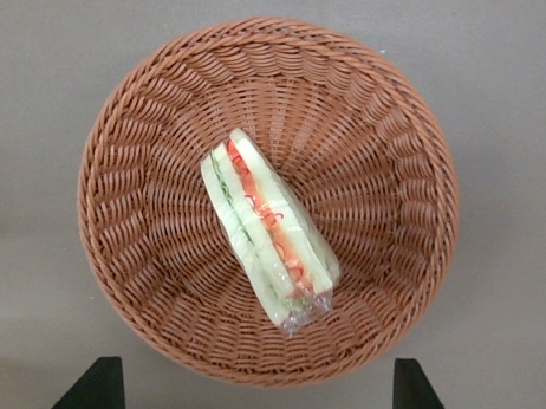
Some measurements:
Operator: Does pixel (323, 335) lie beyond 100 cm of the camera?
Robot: No
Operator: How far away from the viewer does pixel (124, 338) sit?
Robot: About 44.7 cm
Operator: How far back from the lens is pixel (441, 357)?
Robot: About 42.9 cm
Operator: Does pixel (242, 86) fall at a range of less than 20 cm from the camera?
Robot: No
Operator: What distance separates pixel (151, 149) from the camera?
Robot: About 39.0 cm
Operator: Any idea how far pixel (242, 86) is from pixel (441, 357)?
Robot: About 31.0 cm
